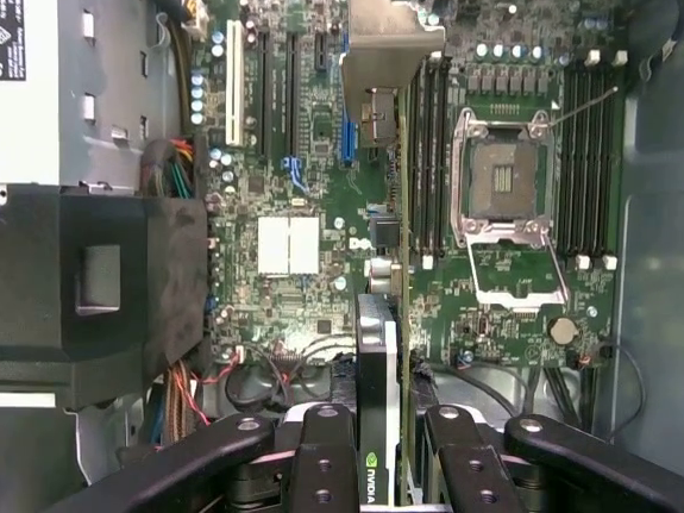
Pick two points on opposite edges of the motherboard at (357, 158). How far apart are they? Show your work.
Actual size ~ 30.4 cm
Edge pixels: (209, 157), (619, 162)
Apparent size = sqrt((619 - 209)**2 + (162 - 157)**2) = 410 px
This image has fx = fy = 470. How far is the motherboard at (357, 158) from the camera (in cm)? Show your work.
Depth = focal length * actual size / apparent size = 470 * 30.4 / 410 = 34.8 cm
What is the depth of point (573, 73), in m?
0.344
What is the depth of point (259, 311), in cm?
35.1
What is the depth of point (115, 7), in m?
0.246
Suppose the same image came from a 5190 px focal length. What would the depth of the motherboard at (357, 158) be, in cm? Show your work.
Depth = focal length * actual size / apparent size = 5190 * 30.4 / 410 = 384.8 cm
